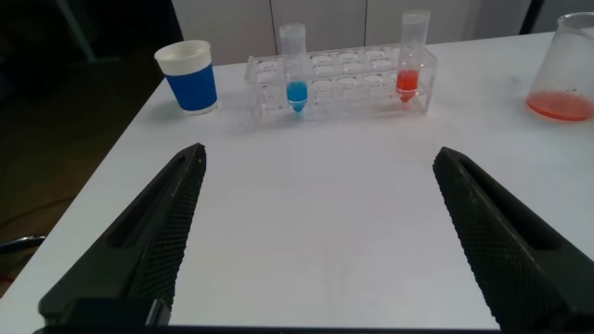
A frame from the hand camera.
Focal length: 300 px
Need to know how long the blue-and-white paper cup at pixel (184,60) is before moving on. approx. 10.4 centimetres
Is the blue-and-white paper cup at pixel (184,60) more than 2.8 centimetres in width? Yes or no? yes
How far away from the viewer does the blue-and-white paper cup at pixel (184,60) sit? approx. 40.0 centimetres
